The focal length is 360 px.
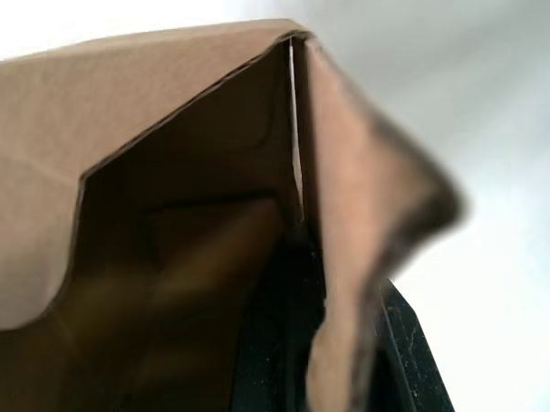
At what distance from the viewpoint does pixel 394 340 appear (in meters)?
0.062

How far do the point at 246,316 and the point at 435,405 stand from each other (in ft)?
0.111

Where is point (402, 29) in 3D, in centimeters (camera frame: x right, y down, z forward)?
(5.2, -7.2, 14.3)

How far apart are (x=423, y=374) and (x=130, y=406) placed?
7.2cm

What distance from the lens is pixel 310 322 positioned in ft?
0.211

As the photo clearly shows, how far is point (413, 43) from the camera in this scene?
0.474 feet

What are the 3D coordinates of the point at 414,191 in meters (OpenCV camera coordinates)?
(0.031, -0.003, 0.078)

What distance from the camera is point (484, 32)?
145 mm

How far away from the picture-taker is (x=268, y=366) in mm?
58

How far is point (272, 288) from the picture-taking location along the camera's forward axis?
7.0 cm

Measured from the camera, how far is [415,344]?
2.46 inches

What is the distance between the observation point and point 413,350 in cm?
6.1

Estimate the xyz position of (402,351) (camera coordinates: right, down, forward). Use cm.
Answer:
(2.2, 2.5, 6.1)

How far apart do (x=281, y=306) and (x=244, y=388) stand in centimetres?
1.6

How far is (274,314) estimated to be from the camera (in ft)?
0.214
